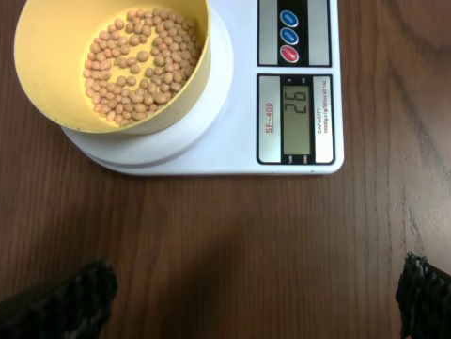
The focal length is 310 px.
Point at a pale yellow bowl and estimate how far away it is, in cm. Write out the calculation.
Location: (61, 24)
Edges: (16, 66), (209, 66)
Apparent size = 209 − 16 = 193 px
Real size ≈ 11.5 cm
Distance from the camera = focal length × real size ÷ apparent size = 310 × 11.5 ÷ 193 = 18.5 cm
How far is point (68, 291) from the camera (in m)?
0.077
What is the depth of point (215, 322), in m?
0.216
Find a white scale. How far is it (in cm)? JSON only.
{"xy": [259, 127], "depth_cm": 21.9}
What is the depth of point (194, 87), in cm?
17.5
